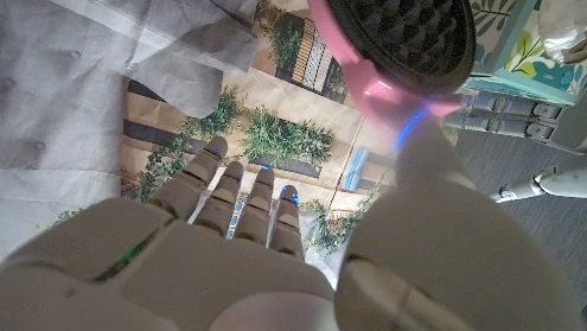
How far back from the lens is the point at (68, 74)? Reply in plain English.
The point at (68, 74) sits about 42 centimeters away.

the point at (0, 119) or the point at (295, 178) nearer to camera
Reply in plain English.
The point at (0, 119) is closer.

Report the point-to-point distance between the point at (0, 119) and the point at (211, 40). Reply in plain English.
Best guess: 37 centimeters.

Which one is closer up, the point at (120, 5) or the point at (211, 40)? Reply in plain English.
The point at (120, 5) is in front.

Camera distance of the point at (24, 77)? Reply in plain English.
It's about 39 centimeters away.

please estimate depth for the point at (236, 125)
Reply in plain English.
About 56 centimeters from the camera.

